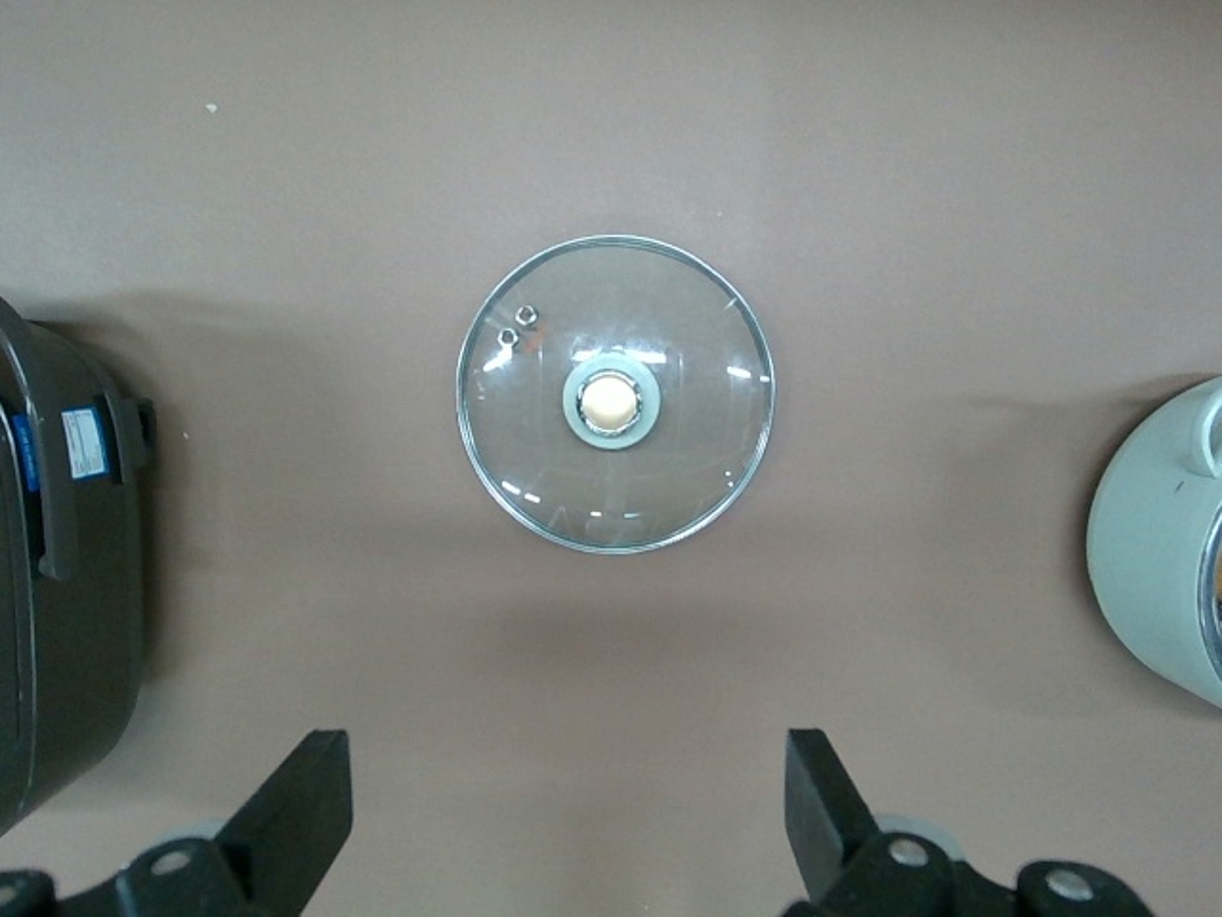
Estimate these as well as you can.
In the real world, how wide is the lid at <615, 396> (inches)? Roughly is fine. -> about 9in
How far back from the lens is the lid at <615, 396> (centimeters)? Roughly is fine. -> about 51cm
